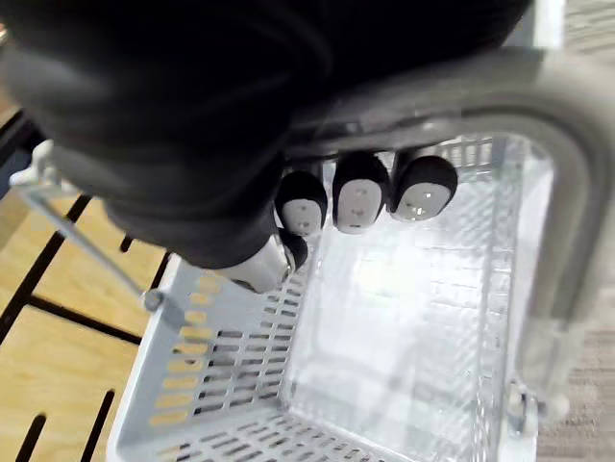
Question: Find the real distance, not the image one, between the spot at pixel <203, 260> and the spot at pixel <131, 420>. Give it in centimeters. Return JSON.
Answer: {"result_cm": 21.8}

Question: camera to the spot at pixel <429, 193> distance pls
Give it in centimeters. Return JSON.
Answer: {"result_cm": 9.3}

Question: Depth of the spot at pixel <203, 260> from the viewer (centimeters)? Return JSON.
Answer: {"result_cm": 7.9}

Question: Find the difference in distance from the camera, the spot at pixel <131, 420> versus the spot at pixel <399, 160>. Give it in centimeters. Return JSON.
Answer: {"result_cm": 12.5}

